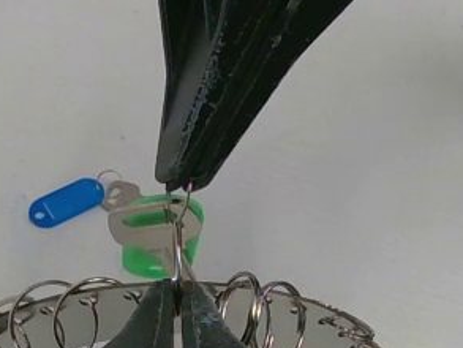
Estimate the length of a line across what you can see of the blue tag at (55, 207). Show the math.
Actual span ≈ 4.8 cm
Opposite edges: (30, 220), (101, 186)
Span in the image = √((101 − 30)² + (220 − 186)²) = 79 px
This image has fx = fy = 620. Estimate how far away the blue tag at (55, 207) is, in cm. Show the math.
Distance from the camera = focal length × actual span / span in the image = 620 × 4.8 / 79 = 37.7 cm
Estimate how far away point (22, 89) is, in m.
0.433
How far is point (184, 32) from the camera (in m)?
0.159
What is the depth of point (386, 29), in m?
0.495
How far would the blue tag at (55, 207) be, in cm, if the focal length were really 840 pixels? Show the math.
Distance from the camera = focal length × actual span / span in the image = 840 × 4.8 / 79 = 51.0 cm
